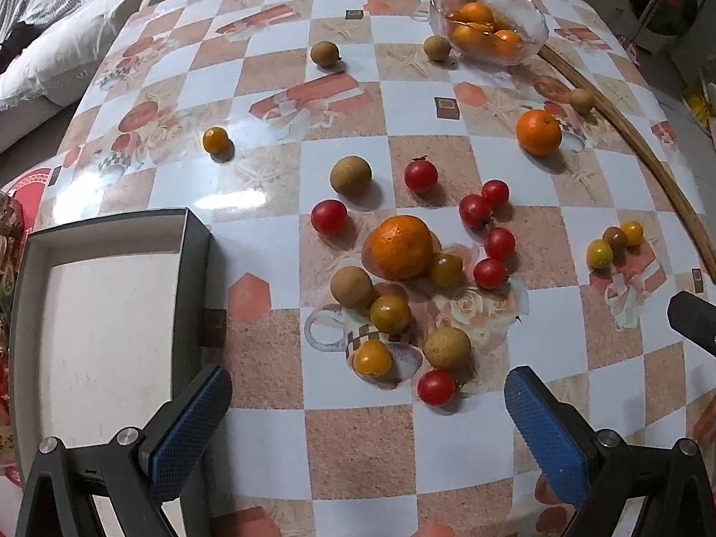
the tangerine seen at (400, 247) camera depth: 180 mm.
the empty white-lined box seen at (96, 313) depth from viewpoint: 194 mm.
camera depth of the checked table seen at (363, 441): 180 mm.
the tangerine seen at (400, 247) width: 36 mm.
